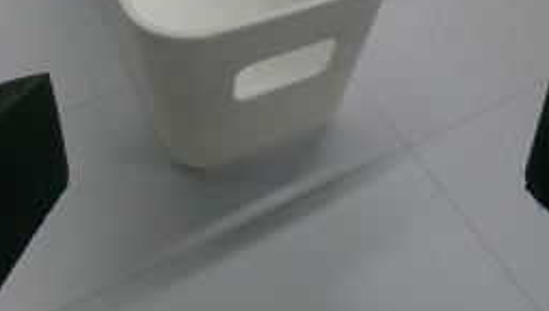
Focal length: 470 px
| depth of the bin at (186, 106) | 16.6 centimetres |
| depth of the point at (489, 63) | 26.5 centimetres |
| depth of the point at (169, 219) | 20.4 centimetres |
